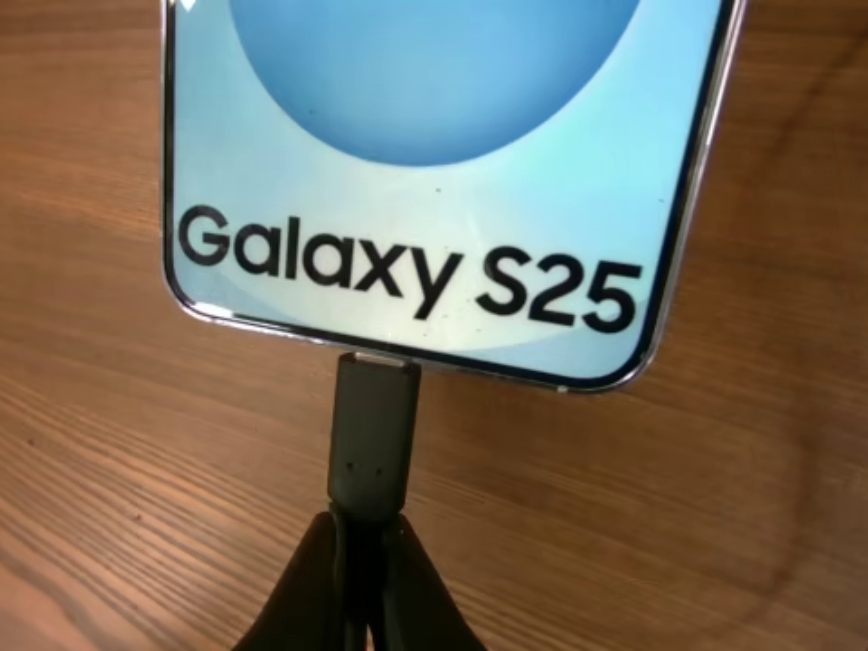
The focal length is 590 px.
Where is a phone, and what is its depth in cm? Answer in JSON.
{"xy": [434, 152], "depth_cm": 6.8}
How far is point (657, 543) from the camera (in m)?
0.258
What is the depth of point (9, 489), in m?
0.406
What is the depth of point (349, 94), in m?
0.070
